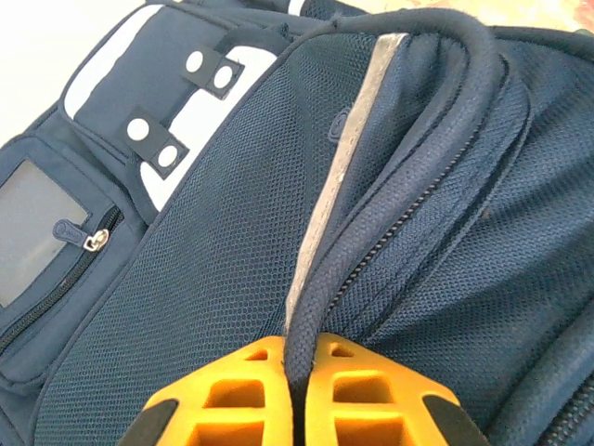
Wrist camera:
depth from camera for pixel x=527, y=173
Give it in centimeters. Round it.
Pixel x=527, y=173 sits about 9 cm away.
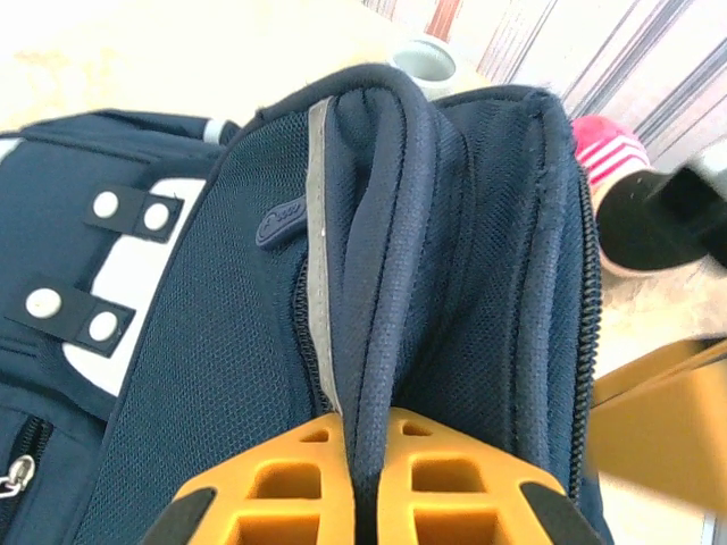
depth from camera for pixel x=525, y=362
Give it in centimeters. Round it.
Pixel x=525, y=362 sits about 8 cm away.
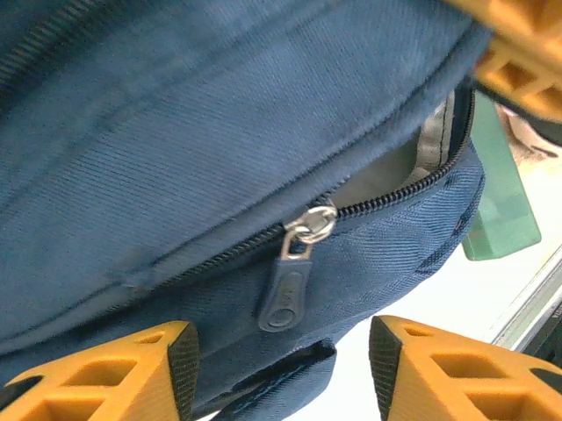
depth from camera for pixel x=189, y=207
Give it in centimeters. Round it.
Pixel x=189, y=207 sits about 7 cm away.
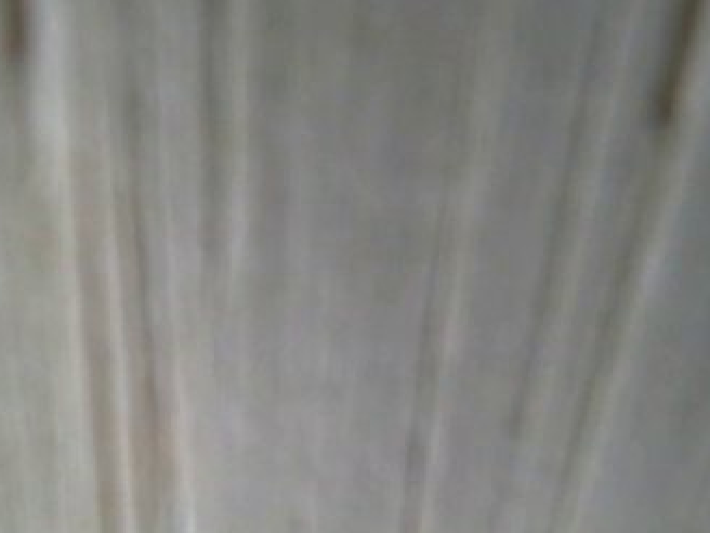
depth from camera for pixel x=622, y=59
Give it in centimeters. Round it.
Pixel x=622, y=59 sits about 5 cm away.
